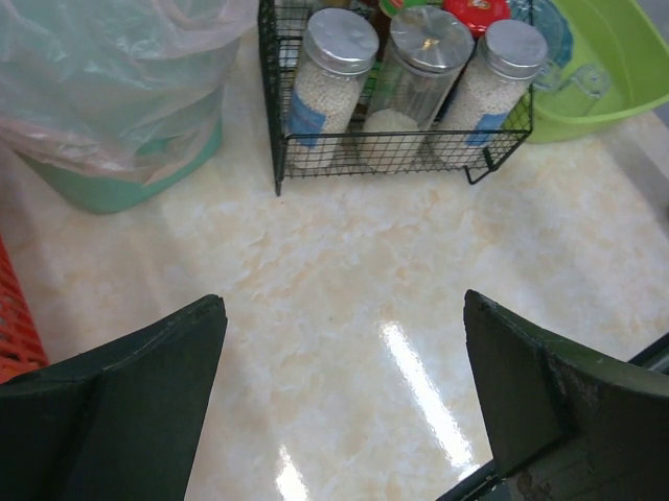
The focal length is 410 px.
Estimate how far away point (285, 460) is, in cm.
37.0
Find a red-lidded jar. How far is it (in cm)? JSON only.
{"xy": [477, 15], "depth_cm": 37.5}
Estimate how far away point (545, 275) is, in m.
0.490
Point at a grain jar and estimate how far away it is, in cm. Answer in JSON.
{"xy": [340, 46], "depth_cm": 30.6}
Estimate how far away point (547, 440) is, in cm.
8.7
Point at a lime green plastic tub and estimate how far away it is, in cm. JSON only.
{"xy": [617, 39], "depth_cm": 61.4}
